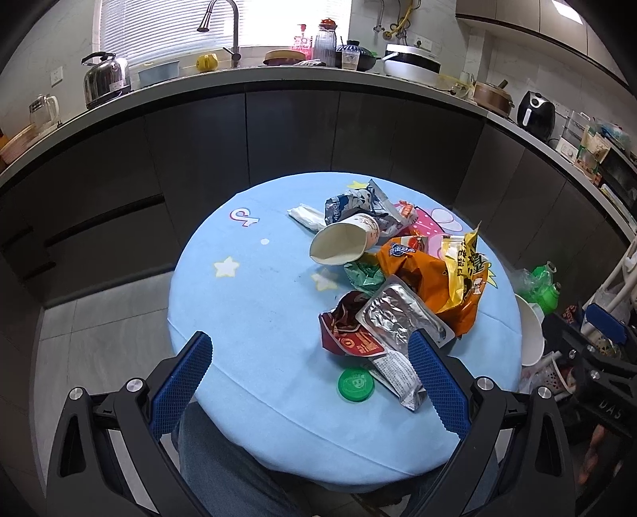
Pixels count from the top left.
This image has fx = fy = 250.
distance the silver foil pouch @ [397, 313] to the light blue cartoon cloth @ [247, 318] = 17.1 cm
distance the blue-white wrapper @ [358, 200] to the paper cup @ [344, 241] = 8.4 cm
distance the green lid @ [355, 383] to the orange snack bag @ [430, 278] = 13.2 cm
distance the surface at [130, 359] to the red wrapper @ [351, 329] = 94.1 cm
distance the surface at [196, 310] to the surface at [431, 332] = 27.2 cm
